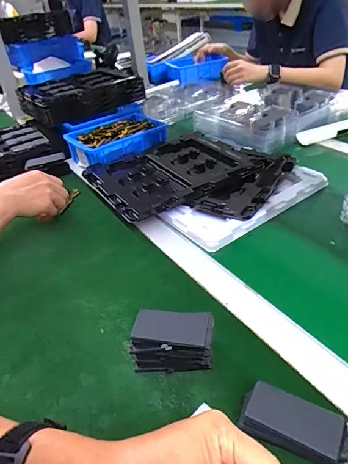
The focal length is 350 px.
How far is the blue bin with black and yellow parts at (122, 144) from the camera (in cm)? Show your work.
Opposite edges: (70, 155), (165, 124)
Physical size ≈ 22.1 cm
Size in the image = sqrt((165 - 70)^2 + (155 - 124)^2) = 100 px
Distance from the camera = focal length * physical size / size in the image = 350 * 22.1 / 100 = 77.4 cm
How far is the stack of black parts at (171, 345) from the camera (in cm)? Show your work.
Opposite edges: (129, 340), (212, 340)
Physical size ≈ 8.2 cm
Size in the image = 212 - 129 = 83 px
Distance from the camera = focal length * physical size / size in the image = 350 * 8.2 / 83 = 34.6 cm
